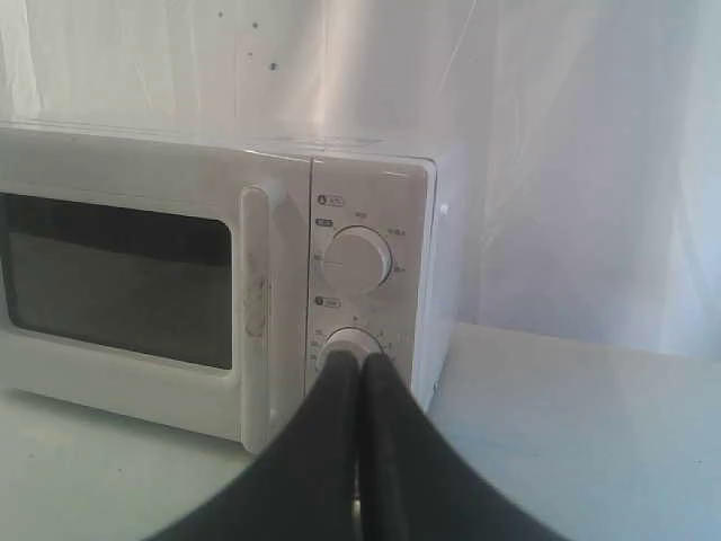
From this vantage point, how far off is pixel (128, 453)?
466 mm
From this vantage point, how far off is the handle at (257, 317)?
382 mm
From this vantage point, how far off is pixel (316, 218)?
385 mm
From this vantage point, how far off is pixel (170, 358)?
482 mm
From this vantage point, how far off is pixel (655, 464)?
485 mm
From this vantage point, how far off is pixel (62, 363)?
505 mm
